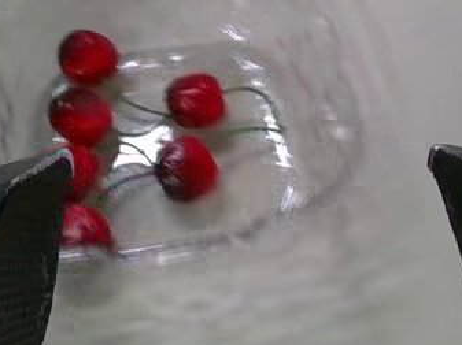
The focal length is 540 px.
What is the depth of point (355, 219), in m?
0.253
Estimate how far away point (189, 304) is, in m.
0.235
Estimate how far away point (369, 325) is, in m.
0.227
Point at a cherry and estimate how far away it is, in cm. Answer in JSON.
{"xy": [88, 55], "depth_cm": 28.6}
